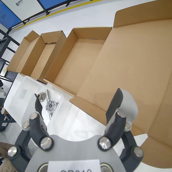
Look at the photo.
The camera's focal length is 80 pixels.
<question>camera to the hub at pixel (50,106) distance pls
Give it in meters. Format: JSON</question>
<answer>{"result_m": 0.325}</answer>
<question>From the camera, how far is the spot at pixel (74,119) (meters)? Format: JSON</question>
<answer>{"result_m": 0.320}</answer>
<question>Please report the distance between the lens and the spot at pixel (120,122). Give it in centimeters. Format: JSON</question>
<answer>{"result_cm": 7.2}</answer>
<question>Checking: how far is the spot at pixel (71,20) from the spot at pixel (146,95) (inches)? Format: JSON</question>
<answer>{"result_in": 68.6}</answer>
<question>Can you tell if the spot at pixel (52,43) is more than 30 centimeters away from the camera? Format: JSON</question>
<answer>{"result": true}</answer>
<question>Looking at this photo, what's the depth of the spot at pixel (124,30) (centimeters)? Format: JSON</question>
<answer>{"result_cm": 27.6}</answer>
